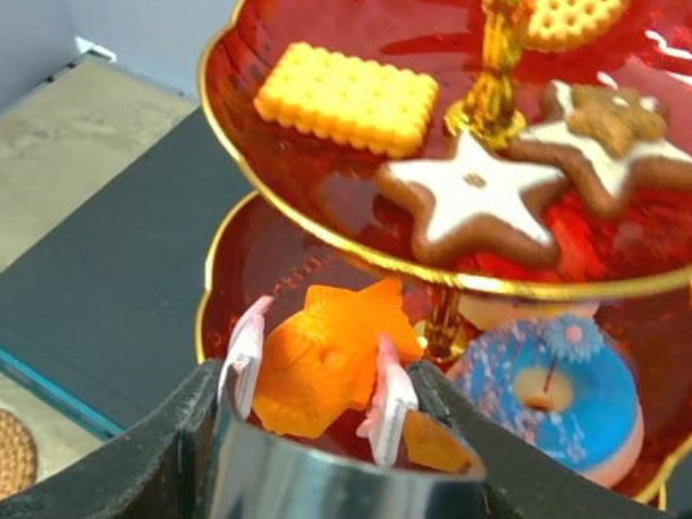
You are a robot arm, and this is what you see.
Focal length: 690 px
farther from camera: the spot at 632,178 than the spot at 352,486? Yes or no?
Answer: yes
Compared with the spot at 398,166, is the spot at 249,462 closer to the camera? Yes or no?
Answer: yes
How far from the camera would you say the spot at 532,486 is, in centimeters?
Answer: approximately 7.9 centimetres
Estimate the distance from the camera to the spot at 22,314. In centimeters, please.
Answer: approximately 43.4 centimetres
